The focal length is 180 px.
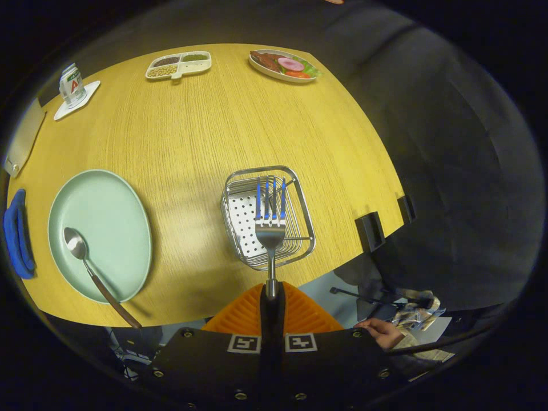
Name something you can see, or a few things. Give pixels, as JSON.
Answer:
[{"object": "white coaster", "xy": [90, 91]}, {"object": "wire cutlery holder", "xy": [305, 228]}, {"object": "divided snack tray", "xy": [179, 64]}, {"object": "pale green plate", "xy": [116, 228]}, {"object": "spoon", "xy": [76, 245]}, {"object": "blue cloth", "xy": [16, 234]}]

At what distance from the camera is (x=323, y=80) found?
45.1 centimetres

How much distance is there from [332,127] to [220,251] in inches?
15.36

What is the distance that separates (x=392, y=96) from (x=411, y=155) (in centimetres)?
25.4

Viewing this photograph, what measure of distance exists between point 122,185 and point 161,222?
0.086 m

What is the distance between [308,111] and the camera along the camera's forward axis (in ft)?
1.235

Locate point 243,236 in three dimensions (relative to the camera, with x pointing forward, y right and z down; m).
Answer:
(0.243, -0.041, 0.048)

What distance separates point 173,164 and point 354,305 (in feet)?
4.720

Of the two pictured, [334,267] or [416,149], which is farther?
[416,149]

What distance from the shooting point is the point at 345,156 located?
37.9 centimetres

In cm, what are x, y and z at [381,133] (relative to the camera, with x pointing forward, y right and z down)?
(54.6, 39.7, -30.7)

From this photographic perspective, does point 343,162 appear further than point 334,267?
Yes

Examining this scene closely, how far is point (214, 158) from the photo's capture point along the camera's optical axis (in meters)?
0.271

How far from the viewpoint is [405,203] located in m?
0.399

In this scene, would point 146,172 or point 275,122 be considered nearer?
point 146,172

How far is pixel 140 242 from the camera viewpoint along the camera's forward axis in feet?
0.623

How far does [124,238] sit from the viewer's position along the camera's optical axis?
18.3 cm

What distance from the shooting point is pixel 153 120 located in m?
0.243
